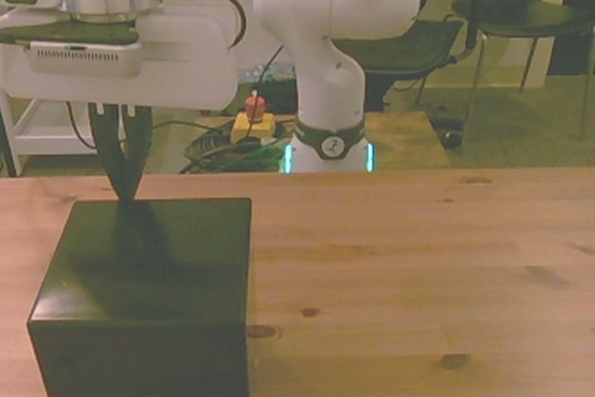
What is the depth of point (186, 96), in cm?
55.5
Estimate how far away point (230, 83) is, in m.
0.548
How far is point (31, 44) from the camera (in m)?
0.566
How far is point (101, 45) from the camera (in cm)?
55.3
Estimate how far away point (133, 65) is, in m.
0.553
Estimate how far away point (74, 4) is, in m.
0.513
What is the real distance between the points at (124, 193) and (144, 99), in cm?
9.5
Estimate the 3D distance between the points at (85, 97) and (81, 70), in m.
0.027
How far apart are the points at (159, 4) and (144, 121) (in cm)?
10.0
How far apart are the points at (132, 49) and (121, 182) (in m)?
0.126
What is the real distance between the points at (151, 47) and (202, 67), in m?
0.043
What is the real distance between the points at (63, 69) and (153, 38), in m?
0.082
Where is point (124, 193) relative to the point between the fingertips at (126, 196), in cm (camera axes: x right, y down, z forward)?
0.0, -0.3, -1.4
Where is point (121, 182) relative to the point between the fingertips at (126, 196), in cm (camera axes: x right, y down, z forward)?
-0.3, -1.2, -1.3
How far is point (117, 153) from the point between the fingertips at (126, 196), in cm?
4.6
